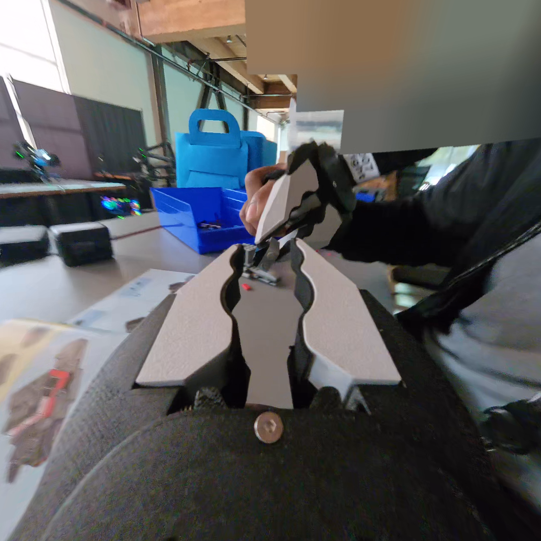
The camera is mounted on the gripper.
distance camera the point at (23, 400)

From the viewpoint of this photo, the point at (23, 400) is 15.5 cm away.

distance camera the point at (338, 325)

From the viewpoint of this photo, the point at (338, 325) is 8.0 cm away.

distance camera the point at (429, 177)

From the viewpoint of this photo, the point at (429, 177) is 369.5 cm away.

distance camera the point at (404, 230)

From the viewpoint of this photo, the point at (404, 230) is 37.2 cm away.

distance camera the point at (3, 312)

From the viewpoint of this photo, the point at (3, 312) is 26.9 cm away.

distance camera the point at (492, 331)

From the viewpoint of this photo, the point at (492, 331) is 24.1 cm away.

